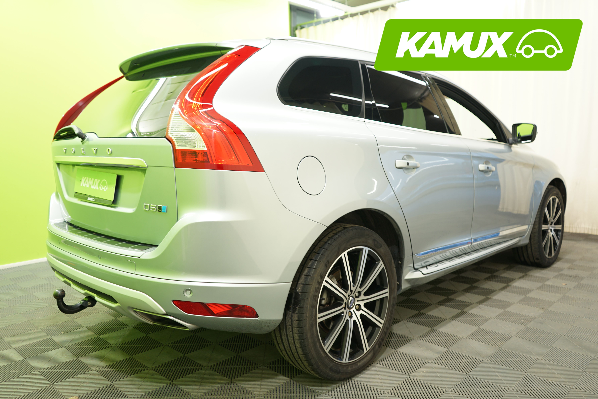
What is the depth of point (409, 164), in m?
2.386
